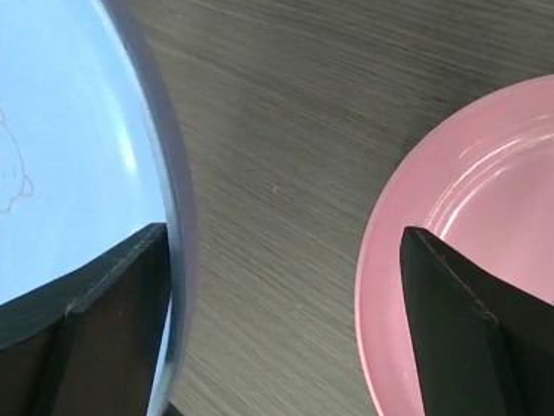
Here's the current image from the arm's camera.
depth check: the spot at [345, 5] vs the spot at [0, 182], which is farther
Answer:
the spot at [345, 5]
At what distance from the camera does the spot at [413, 275] appear?
Answer:
around 137 mm
Based on this photo, what's the distance between the spot at [278, 174] and the spot at [192, 91]?
Answer:
around 88 mm
camera to the spot at [192, 91] distance pls
Answer:
around 379 mm
How far does the camera sit from the spot at [278, 174]?
Answer:
around 343 mm
